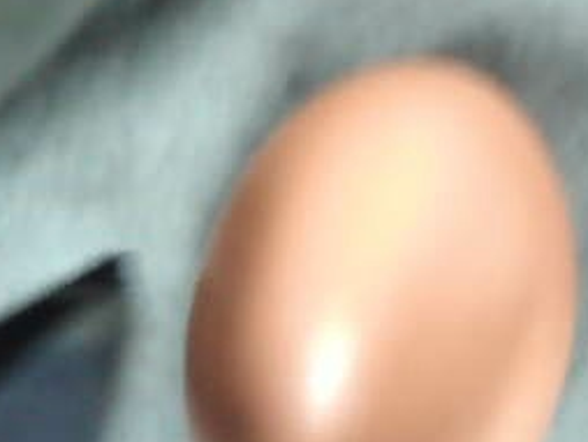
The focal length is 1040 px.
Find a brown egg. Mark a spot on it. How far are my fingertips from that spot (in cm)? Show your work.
Where the fingertips would meet: pixel (434, 279), depth ≈ 13.4 cm
Brown egg: pixel (378, 352), depth ≈ 10.2 cm
Forward = object depth - fingertip depth = 10.2 - 13.4 = -3.2 cm
Right of the fingertips ≈ -0.5 cm
Down from the fingertips ≈ 0.1 cm
Total distance = √(forward² + right² + down²) = √((-3.2)² + (-0.5)² + 0.1²) = 3.2 cm
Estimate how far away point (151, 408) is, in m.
0.142
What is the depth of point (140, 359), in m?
0.143
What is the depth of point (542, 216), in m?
0.109
